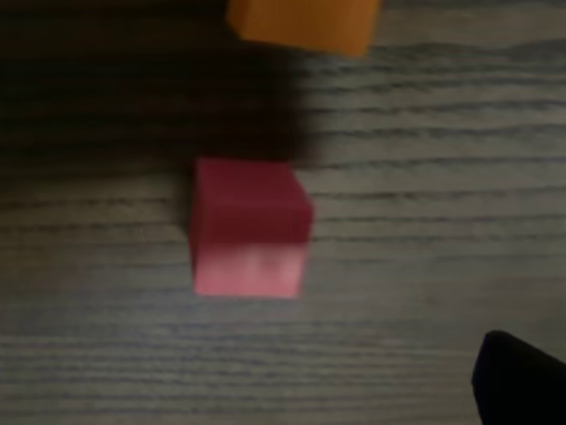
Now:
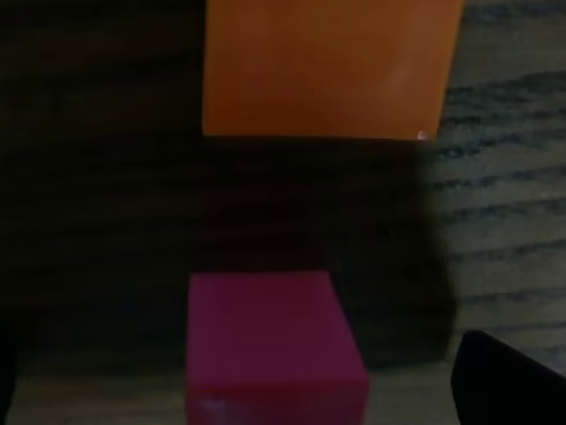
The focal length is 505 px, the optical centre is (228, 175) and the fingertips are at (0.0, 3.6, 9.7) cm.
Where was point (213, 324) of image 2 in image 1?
[216, 180]
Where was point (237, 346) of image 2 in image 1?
[233, 189]
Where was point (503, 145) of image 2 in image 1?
[404, 87]
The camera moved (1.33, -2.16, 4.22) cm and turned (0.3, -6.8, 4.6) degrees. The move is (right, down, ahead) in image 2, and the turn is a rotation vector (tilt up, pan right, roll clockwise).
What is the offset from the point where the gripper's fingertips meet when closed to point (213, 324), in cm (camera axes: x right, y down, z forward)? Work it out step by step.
Match in image 1: (216, 180)
Lens distortion: small
Corrected for the turn = (216, 180) rotated by (-0.3, 6.8, -4.6) degrees = (277, 181)
Shift in y = 181 - 324 = -143 px
Pixels from centre = 181 - 175 = 6 px
Depth = (focal length * move down - pixels from centre * move ahead) / shift = (505 * (-2.16) - 6 * 4.22) / (-143) = (-1090.8 - 25.32) / (-143) = -1116.12 / (-143) = 7.8 cm
Right of the camera = (x - centre x) * depth / focal length = (213 - 228) * 7.8 / 505 = -0.2 cm
Down from the camera = (y - centre y) * depth / focal length = (324 - 175) * 7.8 / 505 = 2.3 cm
Offset = (right, down, depth) - fingertips = (-0.2, 2.3, 7.8) - (0.0, 3.6, 9.7) = (-0.2, -1.3, -1.9) cm
Is that point where the fingertips would close? no
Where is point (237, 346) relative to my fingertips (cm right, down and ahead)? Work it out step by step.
Match in image 1: (233, 189)
Lens distortion: small
Corrected for the turn = (233, 189) rotated by (-0.3, 6.8, -4.6) degrees = (294, 189)
Shift in y = 189 - 346 = -157 px
Pixels from centre = 189 - 175 = 14 px
Depth = (focal length * move down - pixels from centre * move ahead) / shift = (505 * (-2.16) - 14 * 4.22) / (-157) = (-1090.8 - 59.08) / (-157) = -1149.88 / (-157) = 7.3 cm
Right of the camera = (x - centre x) * depth / focal length = (237 - 228) * 7.3 / 505 = 0.1 cm
Down from the camera = (y - centre y) * depth / focal length = (346 - 175) * 7.3 / 505 = 2.5 cm
Offset = (right, down, depth) - fingertips = (0.1, 2.5, 7.3) - (0.0, 3.6, 9.7) = (0.1, -1.1, -2.4) cm
Is that point where the fingertips would close? no
